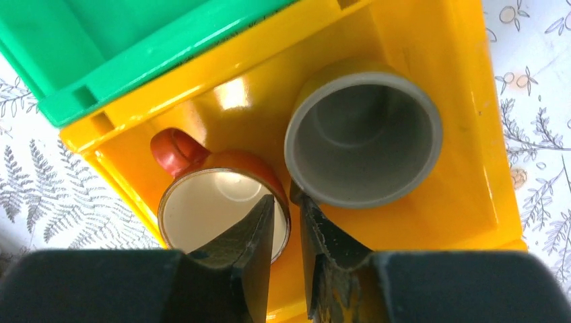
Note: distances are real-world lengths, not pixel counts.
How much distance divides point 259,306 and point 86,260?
0.07 m

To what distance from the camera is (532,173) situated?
0.20m

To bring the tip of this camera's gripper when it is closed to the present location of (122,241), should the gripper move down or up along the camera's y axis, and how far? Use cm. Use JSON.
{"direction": "down", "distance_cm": 3.9}

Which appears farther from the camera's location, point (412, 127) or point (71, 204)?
point (71, 204)

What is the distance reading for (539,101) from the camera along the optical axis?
175 millimetres

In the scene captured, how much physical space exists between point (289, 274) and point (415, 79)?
0.358 feet

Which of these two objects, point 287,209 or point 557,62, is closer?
point 287,209

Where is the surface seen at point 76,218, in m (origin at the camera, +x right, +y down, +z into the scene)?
(-0.153, 0.039, 0.208)

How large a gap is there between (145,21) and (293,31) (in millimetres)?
108

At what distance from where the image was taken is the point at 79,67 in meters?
0.14

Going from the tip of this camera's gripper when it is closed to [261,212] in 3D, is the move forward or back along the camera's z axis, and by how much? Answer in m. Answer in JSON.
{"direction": "back", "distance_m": 0.034}

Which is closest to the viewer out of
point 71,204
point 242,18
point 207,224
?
point 242,18

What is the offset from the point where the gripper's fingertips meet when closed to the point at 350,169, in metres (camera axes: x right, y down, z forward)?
(0.033, -0.016, 0.001)

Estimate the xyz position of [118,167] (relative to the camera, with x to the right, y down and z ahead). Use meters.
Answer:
(-0.084, 0.002, 0.143)

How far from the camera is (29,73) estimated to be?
127 millimetres

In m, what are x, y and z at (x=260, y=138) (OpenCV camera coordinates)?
(-0.017, -0.016, 0.180)

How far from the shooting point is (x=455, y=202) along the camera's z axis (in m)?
0.13

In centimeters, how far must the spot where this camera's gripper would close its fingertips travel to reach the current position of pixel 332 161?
3.1

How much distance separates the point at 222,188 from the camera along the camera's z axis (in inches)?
6.77

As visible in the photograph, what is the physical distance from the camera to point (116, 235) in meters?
0.21

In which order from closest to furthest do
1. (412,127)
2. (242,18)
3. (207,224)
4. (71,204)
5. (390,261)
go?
(390,261), (242,18), (412,127), (207,224), (71,204)

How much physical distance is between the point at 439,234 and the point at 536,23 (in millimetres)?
131

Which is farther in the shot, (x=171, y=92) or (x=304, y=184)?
(x=304, y=184)

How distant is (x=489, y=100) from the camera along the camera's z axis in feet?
0.31

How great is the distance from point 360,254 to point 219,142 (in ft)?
0.42

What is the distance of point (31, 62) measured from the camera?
4.85 inches
